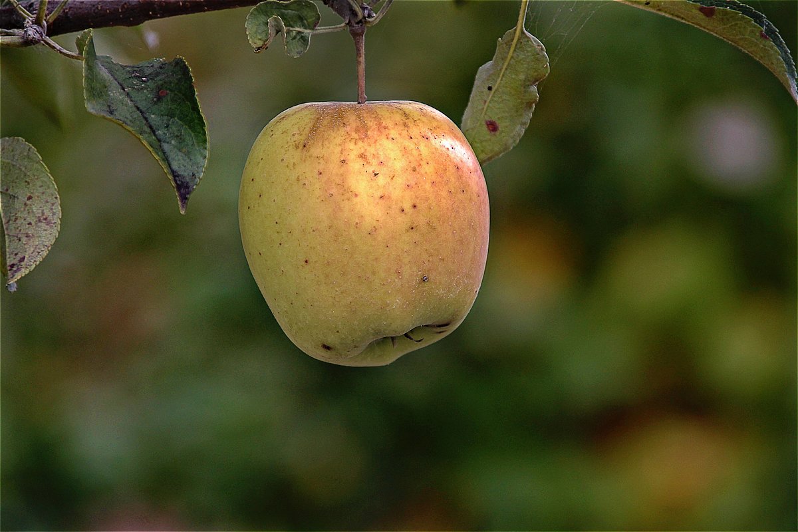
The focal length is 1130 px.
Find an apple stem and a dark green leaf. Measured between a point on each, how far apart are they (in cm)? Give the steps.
Apple stem: at (360, 58), depth: about 32.9 cm
Dark green leaf: at (151, 110), depth: about 30.5 cm
Difference in the image plane: about 5.9 cm
Depth difference = 32.9 - 30.5 = 2.4 cm
Distance = sqrt(difference in the image plane^2 + depth difference^2) = sqrt(5.9^2 + 2.4^2) = 6.4 cm
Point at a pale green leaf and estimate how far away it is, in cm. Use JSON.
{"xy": [505, 95], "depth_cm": 34.9}
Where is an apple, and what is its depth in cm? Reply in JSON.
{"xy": [363, 228], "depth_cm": 31.1}
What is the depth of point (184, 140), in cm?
30.2
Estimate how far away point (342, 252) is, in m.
0.312
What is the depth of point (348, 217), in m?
0.310
